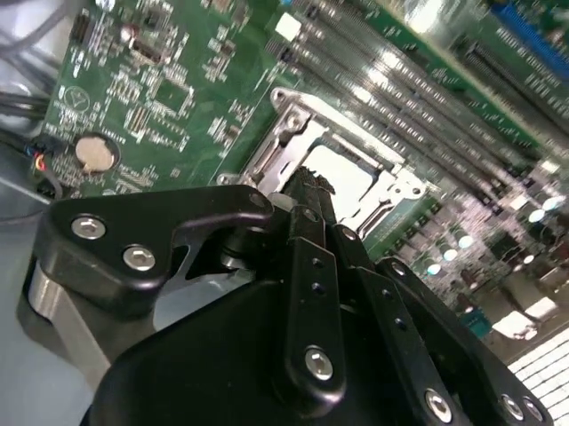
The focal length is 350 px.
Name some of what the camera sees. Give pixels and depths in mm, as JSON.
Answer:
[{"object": "cpu", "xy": [347, 177], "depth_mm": 190}, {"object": "cover", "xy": [285, 145], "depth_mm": 183}]

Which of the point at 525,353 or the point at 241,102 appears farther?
the point at 525,353

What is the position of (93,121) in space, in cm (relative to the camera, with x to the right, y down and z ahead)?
(-9.9, -4.7, 18.3)

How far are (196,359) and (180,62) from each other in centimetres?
14.9

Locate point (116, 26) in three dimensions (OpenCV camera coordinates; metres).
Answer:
(-0.077, -0.085, 0.160)

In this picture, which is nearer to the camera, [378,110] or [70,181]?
[378,110]

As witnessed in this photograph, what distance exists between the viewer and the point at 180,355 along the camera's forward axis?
2.36 inches

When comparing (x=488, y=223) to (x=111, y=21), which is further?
(x=488, y=223)

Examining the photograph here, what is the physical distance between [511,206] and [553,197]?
0.032 metres

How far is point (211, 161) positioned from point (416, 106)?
0.110m

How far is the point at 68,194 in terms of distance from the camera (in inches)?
8.04

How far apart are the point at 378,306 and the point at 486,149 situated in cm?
14.3

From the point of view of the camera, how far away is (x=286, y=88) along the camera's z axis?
173 millimetres

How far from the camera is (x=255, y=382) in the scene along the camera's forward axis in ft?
0.201

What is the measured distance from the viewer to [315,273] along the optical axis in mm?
87

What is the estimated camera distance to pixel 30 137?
0.667 ft

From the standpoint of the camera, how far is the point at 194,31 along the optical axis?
16.1 cm

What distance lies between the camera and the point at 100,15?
0.517 feet
